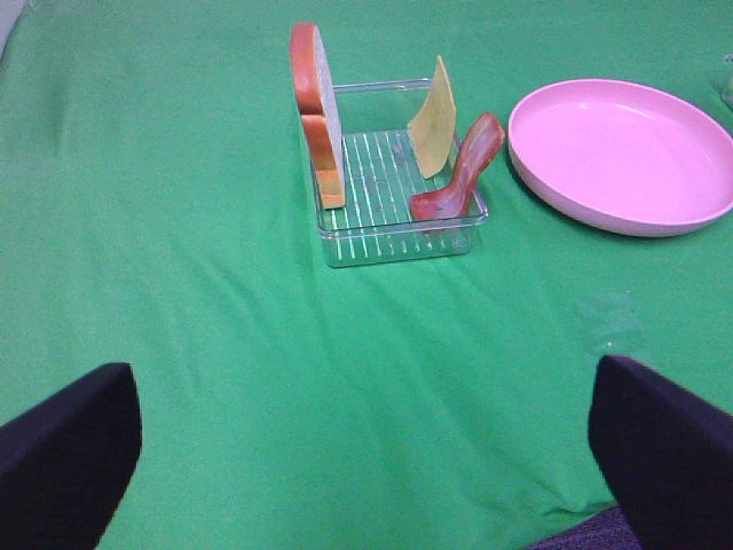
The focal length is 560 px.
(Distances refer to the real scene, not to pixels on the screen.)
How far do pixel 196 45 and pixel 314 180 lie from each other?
31.5cm

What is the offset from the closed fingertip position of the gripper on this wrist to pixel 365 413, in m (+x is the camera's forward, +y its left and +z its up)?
(0.262, -0.001, -0.079)

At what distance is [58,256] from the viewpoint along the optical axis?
46.9cm

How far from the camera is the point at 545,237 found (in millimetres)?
490

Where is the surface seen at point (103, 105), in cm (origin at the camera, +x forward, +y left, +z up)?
(60.0, 27.4, 15.1)

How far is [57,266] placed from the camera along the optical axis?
1.514ft

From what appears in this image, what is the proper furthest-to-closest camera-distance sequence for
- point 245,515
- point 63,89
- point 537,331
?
point 63,89 > point 537,331 > point 245,515

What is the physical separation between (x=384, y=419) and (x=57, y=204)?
348mm

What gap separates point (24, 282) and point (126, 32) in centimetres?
38.2

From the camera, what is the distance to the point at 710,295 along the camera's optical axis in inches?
17.83

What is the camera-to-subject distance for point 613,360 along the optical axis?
114 millimetres

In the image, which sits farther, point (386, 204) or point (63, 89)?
point (63, 89)

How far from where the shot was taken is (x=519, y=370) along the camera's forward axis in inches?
15.99

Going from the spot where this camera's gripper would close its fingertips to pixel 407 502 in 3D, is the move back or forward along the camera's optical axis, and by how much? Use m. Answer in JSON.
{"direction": "forward", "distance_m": 0.226}

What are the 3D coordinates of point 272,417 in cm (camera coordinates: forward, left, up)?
(38.1, 6.2, -11.3)

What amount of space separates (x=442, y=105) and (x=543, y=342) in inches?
8.78

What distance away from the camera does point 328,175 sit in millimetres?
482

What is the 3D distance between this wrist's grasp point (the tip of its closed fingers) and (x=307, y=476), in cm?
26.3

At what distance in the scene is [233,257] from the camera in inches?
18.52

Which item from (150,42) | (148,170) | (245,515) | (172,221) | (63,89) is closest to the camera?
(245,515)

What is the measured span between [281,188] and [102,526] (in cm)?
43.4

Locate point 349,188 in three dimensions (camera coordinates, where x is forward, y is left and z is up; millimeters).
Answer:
(524, 13, 57)

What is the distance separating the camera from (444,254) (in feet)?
1.556

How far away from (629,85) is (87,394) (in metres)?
0.615

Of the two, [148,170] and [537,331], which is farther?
[148,170]

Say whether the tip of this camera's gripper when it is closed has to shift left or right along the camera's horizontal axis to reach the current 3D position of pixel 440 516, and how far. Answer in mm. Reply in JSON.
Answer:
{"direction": "right", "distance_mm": 46}

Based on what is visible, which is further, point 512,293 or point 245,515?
point 512,293
